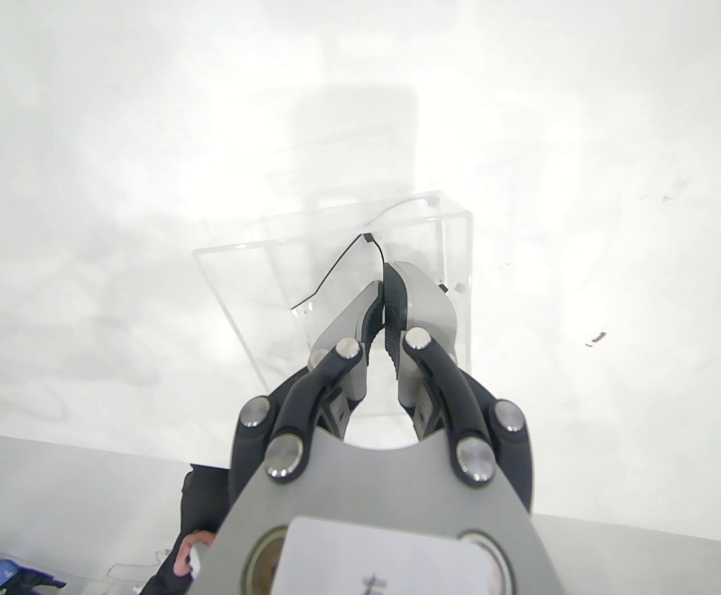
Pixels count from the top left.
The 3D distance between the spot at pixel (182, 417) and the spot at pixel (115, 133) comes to 20.1 centimeters.
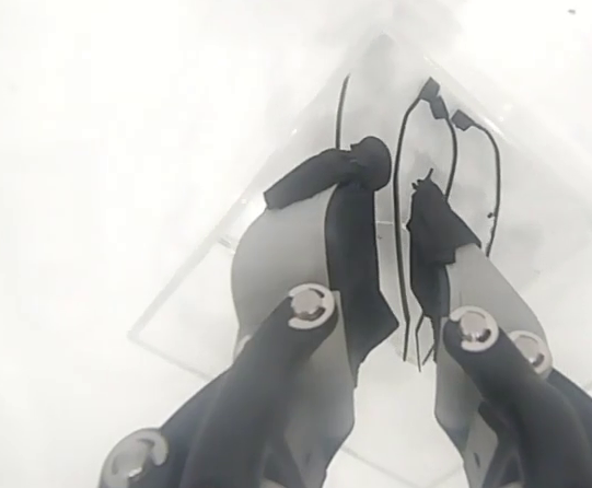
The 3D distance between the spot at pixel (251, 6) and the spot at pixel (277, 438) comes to 9.5 centimeters.
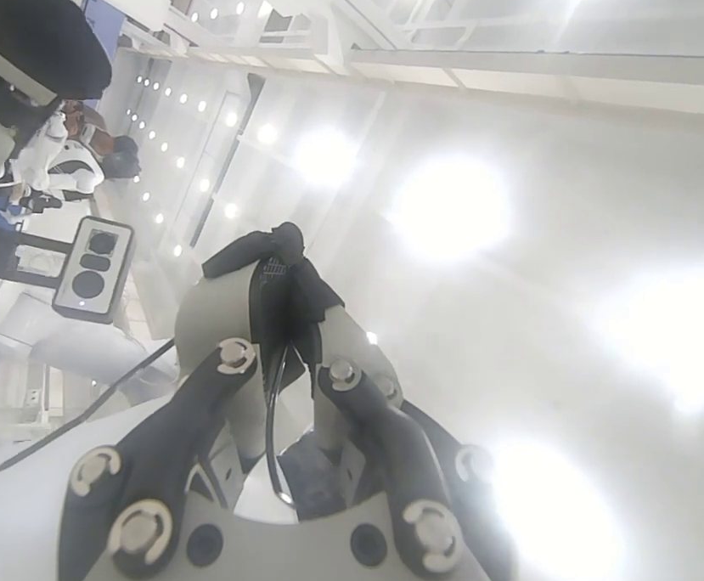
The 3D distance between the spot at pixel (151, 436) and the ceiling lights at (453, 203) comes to 447.4 centimeters.
